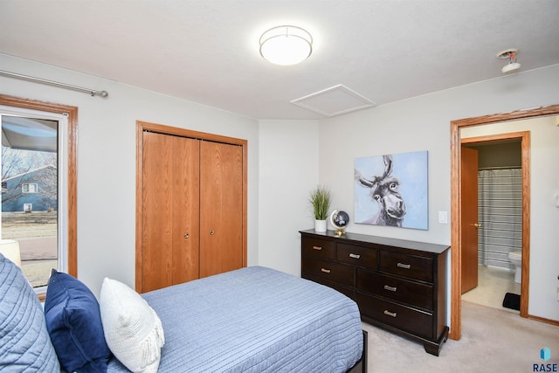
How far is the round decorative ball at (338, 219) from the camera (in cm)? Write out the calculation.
Opposite edges: (329, 219), (349, 219)
Actual size ≈ 25.7 cm
Size in pixels = 349 - 329 = 20 px
Focal length ≈ 270 px
Depth = focal length * actual size / size in pixels = 270 * 25.7 / 20 = 346.9 cm
